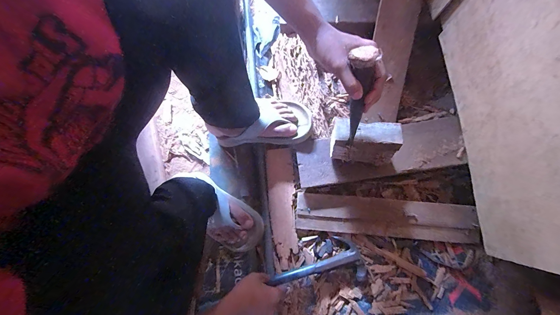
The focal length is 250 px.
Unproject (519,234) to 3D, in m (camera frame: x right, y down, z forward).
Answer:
(0.444, 0.142, 0.457)

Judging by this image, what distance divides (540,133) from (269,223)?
556mm

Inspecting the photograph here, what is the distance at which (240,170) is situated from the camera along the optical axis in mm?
689

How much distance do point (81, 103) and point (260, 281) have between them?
1.401 ft

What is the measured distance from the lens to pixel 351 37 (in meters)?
0.38

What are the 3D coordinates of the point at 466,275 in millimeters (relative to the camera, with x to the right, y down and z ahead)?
(442, 280, 588)

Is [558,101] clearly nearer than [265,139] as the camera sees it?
Yes

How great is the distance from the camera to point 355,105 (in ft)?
1.38

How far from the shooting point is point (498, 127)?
49.8 cm

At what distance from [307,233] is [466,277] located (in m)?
0.39

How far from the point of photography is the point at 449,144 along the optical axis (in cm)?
59.2

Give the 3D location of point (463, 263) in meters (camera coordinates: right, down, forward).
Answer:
(0.443, 0.255, 0.595)

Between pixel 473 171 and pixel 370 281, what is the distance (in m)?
0.35

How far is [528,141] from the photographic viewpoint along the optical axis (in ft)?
1.43

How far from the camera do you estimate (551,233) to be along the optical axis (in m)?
0.41

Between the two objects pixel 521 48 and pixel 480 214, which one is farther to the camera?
pixel 480 214

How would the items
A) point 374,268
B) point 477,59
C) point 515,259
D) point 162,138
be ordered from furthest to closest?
1. point 162,138
2. point 374,268
3. point 477,59
4. point 515,259

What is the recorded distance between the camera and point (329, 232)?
63.1cm

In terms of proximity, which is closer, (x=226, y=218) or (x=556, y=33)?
(x=556, y=33)

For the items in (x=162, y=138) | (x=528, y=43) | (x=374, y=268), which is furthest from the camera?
(x=162, y=138)

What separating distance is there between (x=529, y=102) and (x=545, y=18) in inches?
5.16

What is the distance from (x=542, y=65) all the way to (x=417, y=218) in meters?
0.37

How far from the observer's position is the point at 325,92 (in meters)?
0.71
